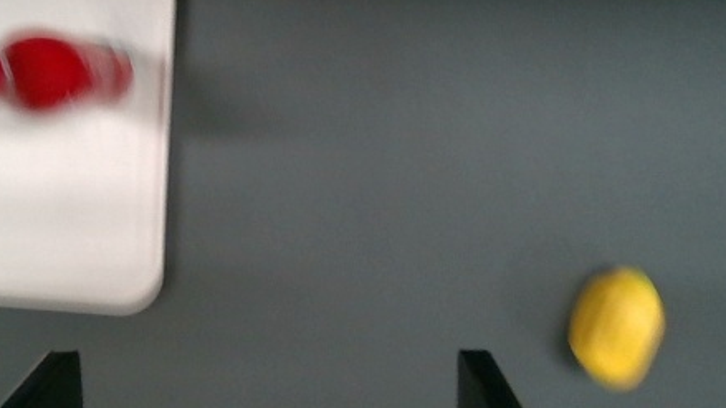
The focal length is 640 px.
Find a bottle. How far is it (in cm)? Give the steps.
Pixel: (42, 70)
Edge pixels: (32, 32), (32, 109)
Apparent size = 109 - 32 = 77 px
Real size ≈ 4.4 cm
Depth = focal length * real size / apparent size = 640 * 4.4 / 77 = 36.6 cm
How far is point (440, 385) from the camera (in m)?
0.499
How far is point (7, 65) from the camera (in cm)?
35.4
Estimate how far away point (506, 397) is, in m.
0.115
